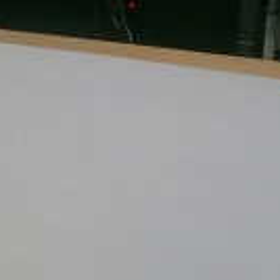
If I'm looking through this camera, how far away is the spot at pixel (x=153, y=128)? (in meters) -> 0.358
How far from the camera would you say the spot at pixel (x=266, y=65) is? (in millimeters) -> 540
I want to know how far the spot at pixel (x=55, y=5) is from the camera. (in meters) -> 1.717
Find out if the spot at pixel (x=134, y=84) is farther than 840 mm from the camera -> no
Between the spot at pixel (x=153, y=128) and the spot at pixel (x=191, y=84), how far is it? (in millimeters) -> 94
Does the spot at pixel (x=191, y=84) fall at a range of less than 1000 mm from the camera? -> yes
